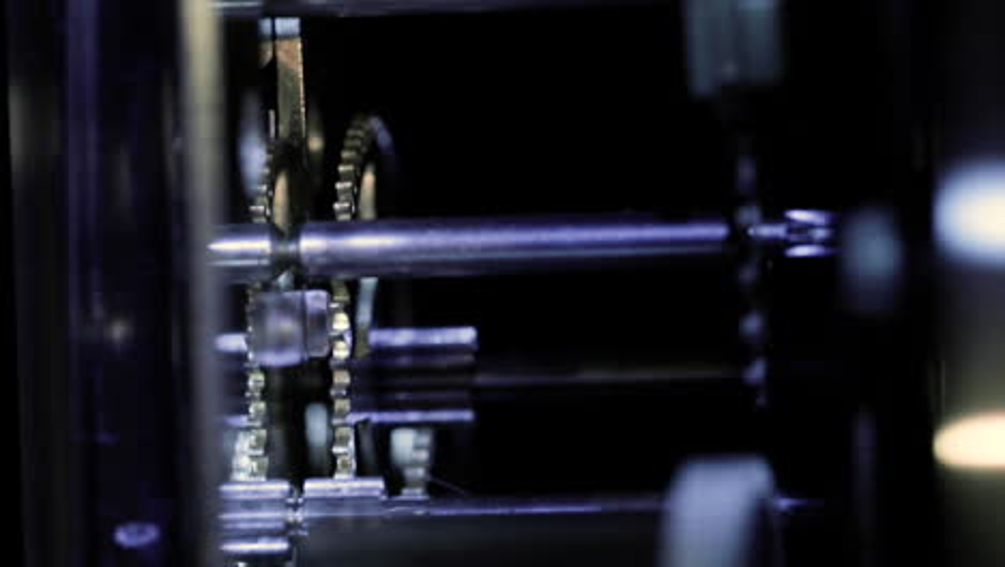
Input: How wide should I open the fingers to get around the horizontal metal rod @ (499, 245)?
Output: Around 0.4 centimetres.
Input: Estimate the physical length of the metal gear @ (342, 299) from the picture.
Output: Around 3.3 centimetres.
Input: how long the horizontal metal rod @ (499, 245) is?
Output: Around 4.9 centimetres.
